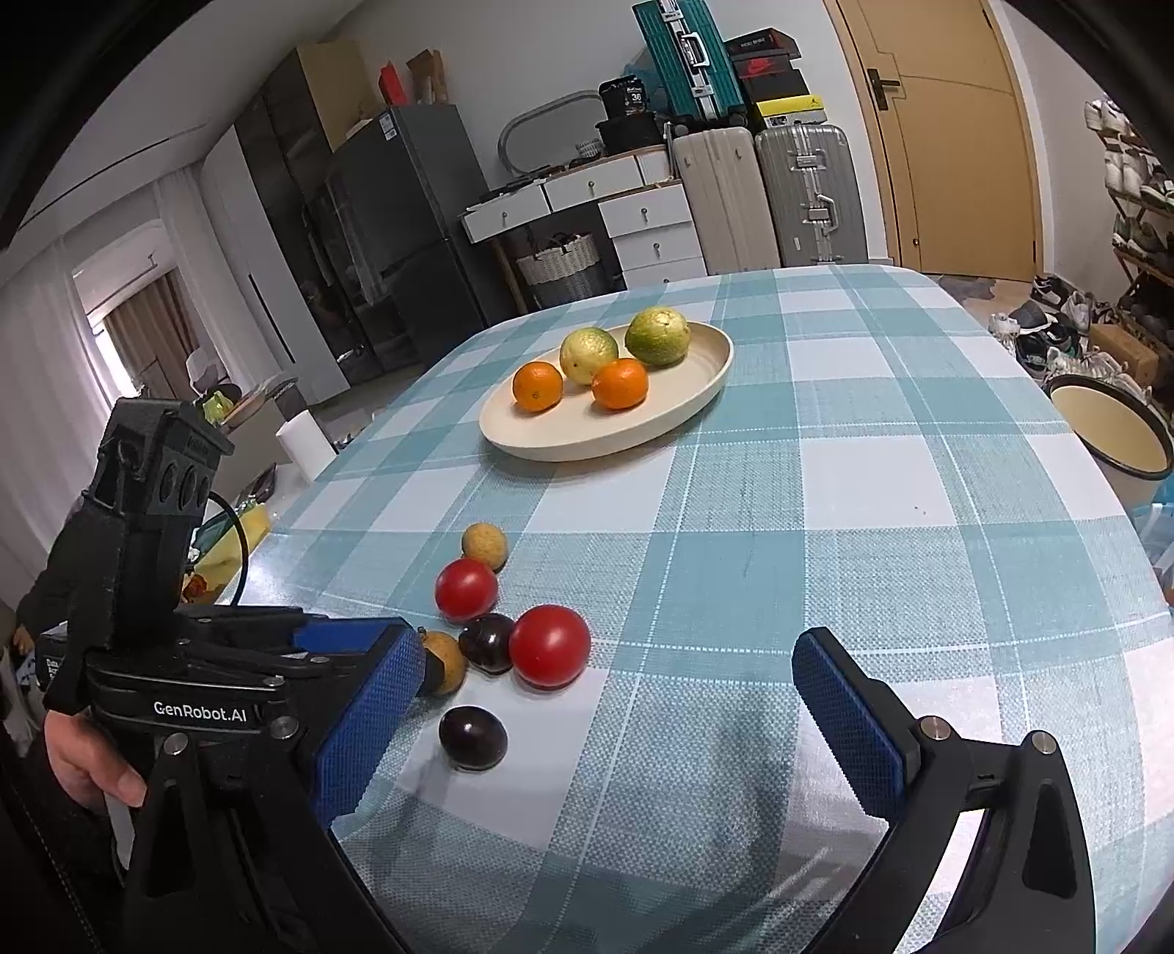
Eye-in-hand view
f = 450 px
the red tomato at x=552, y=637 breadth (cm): 3
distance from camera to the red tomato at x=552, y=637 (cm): 18
